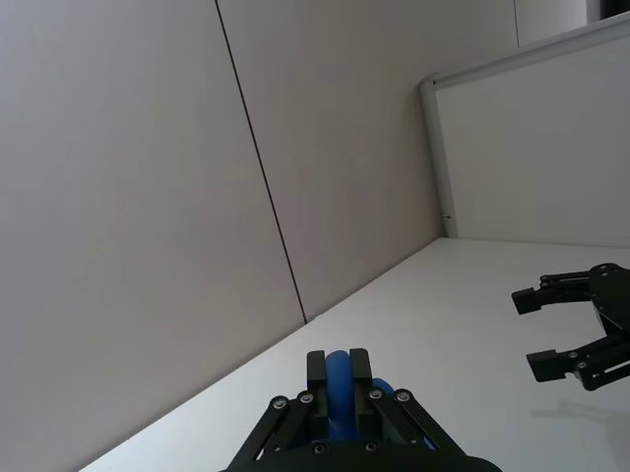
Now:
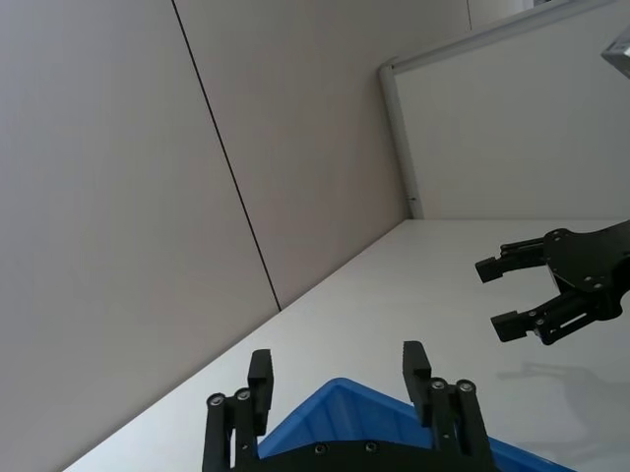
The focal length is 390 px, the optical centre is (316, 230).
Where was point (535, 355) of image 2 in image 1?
[573, 394]
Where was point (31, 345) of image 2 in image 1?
[64, 340]
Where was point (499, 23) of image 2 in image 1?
[549, 40]
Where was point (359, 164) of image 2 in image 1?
[395, 179]
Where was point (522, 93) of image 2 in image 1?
[570, 114]
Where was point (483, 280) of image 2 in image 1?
[520, 312]
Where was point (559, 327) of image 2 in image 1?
[603, 372]
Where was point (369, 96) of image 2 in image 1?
[408, 111]
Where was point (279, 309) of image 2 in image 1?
[304, 321]
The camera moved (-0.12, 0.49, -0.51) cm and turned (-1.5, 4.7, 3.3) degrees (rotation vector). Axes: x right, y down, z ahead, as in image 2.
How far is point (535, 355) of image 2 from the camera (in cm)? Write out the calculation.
Match in image 1: (573, 394)
Lens distortion: small
Without the rotation = (573, 394) rotated by (1.5, -4.7, -3.3) degrees = (535, 361)
Disparity in y = 361 − 355 = 6 px, too small to triangulate
Depth ≈ 41.7 cm
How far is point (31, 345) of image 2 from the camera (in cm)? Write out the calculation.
Match in image 1: (64, 340)
Lens distortion: small
Without the rotation = (64, 340) rotated by (1.5, -4.7, -3.3) degrees = (25, 351)
Disparity in x = 25 − 31 = -6 px, too small to triangulate
Depth ≈ 42.0 cm
